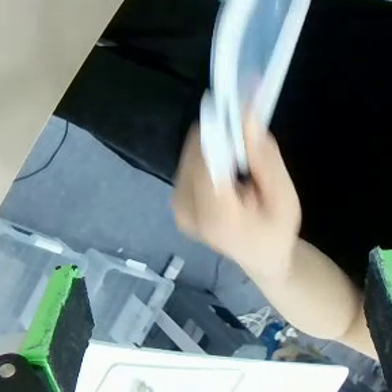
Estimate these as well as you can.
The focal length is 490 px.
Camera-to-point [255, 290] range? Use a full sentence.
The distance from the camera to point [255, 290] is 267 centimetres.

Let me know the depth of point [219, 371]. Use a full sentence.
The z-distance from the camera to point [219, 371] is 98 centimetres.

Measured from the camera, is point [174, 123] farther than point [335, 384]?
nope

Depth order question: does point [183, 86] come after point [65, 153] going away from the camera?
nope

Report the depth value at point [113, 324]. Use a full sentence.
Point [113, 324] sits 199 centimetres from the camera.

